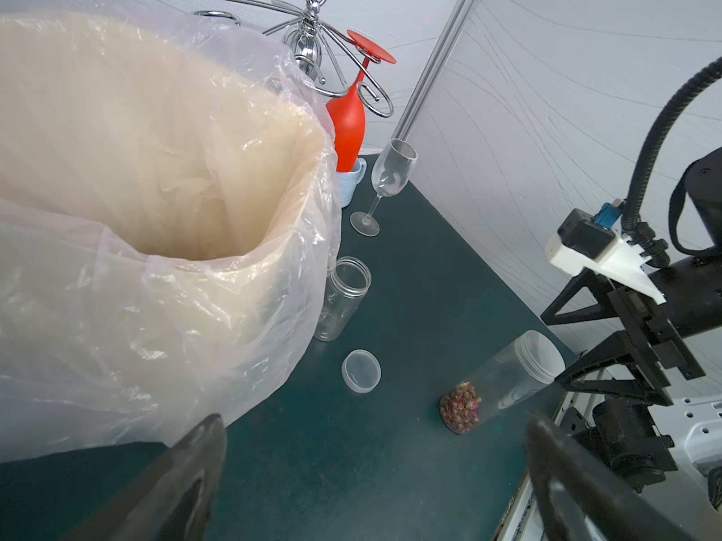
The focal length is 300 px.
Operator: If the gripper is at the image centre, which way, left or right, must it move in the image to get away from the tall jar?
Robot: left
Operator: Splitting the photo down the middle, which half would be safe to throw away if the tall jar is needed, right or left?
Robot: left
